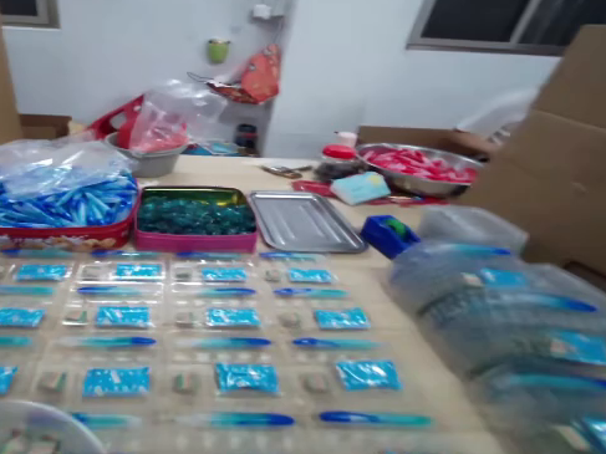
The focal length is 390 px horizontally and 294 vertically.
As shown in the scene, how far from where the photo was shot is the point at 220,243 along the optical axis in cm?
75.4

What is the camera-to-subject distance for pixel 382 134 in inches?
80.33

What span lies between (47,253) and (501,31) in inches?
109.46

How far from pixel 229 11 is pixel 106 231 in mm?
1749

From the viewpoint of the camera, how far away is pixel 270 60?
1.693 m

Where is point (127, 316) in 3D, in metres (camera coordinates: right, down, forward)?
(-0.254, 0.175, 0.554)

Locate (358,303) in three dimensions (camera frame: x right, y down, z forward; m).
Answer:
(0.074, 0.157, 0.728)

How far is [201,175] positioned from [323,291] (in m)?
0.564

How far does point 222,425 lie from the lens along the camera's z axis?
0.474 meters

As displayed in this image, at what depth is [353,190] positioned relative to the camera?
1.108 m

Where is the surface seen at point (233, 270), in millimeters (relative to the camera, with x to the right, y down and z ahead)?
(-127, 99, 708)

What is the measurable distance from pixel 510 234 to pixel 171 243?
63.0 cm

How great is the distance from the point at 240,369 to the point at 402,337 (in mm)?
262

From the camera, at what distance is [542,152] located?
35.86 inches

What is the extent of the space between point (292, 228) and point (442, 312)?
0.350 metres

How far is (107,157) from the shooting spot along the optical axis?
827mm

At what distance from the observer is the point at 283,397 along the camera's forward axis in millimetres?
530

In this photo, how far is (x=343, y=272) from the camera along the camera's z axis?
79.7 cm
